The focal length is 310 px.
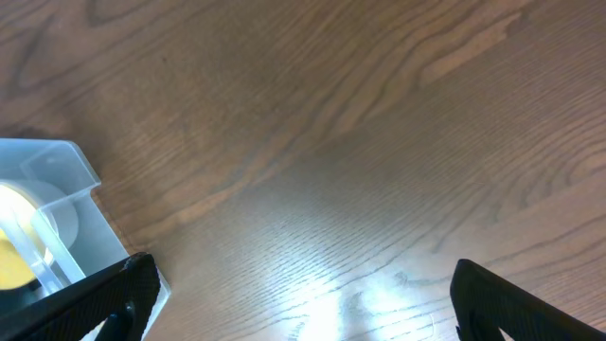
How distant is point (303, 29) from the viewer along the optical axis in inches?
13.07

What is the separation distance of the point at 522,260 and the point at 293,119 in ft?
1.036

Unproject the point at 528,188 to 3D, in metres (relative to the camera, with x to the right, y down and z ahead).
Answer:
(0.258, 0.021, 0.344)

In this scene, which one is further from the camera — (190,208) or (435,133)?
(190,208)

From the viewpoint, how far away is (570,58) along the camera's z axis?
31.9cm

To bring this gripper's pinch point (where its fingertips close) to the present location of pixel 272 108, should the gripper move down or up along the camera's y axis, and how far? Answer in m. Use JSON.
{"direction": "up", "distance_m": 0.104}

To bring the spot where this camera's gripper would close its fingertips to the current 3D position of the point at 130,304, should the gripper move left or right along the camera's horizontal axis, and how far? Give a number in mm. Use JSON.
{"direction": "left", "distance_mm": 46}

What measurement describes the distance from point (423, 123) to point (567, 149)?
160mm

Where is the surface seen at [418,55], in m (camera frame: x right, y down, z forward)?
(0.128, -0.122, 0.328)

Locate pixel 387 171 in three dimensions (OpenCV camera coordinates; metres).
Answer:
(0.100, 0.003, 0.352)

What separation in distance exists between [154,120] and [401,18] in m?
0.298

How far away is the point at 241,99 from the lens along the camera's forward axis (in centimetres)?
34.9

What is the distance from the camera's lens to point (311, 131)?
35.0 cm

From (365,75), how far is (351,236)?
18.6 centimetres

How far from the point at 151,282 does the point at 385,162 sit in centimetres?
29.6

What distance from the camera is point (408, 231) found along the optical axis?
36.2 cm

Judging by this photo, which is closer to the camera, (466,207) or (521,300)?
(521,300)

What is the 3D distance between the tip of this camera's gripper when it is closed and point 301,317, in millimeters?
333

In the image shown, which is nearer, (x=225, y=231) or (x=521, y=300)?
(x=521, y=300)

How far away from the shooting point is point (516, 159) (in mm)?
340

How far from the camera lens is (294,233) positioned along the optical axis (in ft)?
1.219

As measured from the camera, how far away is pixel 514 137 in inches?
13.23

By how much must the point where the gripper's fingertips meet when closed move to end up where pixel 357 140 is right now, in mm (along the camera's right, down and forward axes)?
(65, -67, 253)

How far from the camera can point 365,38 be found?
0.329 m

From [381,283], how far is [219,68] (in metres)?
0.318
